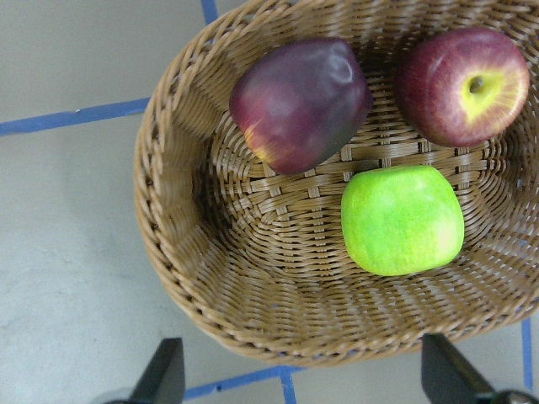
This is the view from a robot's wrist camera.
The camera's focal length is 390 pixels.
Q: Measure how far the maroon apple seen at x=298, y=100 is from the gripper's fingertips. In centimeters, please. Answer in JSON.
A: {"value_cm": 13.2}
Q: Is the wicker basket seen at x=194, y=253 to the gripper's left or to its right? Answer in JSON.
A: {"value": "left"}
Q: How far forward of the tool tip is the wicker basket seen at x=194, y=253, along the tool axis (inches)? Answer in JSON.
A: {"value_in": 4.0}
